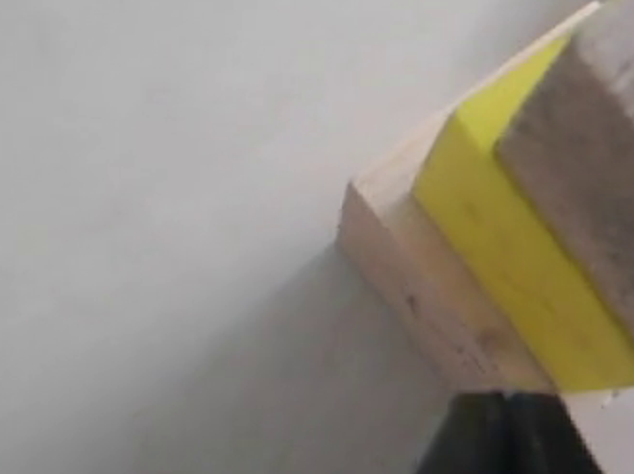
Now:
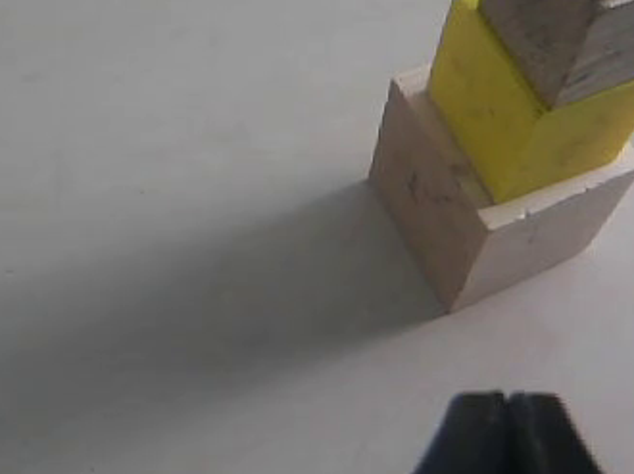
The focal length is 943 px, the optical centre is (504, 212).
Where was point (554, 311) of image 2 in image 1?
out of view
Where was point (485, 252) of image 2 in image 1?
hidden
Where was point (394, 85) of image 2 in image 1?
[353, 189]
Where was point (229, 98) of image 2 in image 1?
[95, 147]
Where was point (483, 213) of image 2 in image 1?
hidden
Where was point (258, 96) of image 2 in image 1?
[140, 133]
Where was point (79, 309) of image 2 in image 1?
out of view
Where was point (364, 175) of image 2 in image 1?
[331, 238]
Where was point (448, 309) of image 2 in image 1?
hidden
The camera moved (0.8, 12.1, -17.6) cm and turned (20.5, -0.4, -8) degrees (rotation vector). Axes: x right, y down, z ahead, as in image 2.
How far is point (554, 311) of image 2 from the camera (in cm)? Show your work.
Same point in image 1: out of view, so can't triangulate
Depth ≈ 44.2 cm
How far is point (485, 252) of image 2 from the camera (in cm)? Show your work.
Same point in image 1: hidden, so can't triangulate
Depth ≈ 37.9 cm
